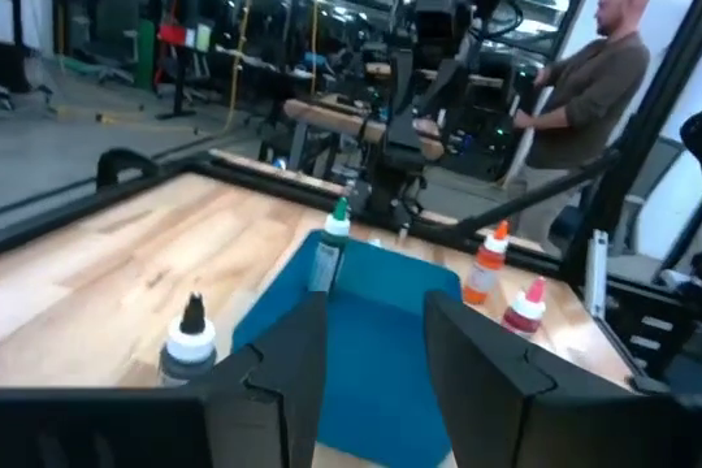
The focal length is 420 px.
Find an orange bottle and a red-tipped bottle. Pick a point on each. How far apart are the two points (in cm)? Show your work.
Orange bottle: pixel (489, 260), depth ≈ 57.2 cm
Red-tipped bottle: pixel (524, 313), depth ≈ 41.4 cm
Gap in the image plane ≈ 4.9 cm
Depth gap = 57.2 − 41.4 = 15.8 cm
Distance = √(gap in the image plane² + depth gap²) = √(4.9² + 15.8²) = 16.5 cm
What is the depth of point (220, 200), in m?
0.702
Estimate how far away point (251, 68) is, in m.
3.899
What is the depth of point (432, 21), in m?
0.483
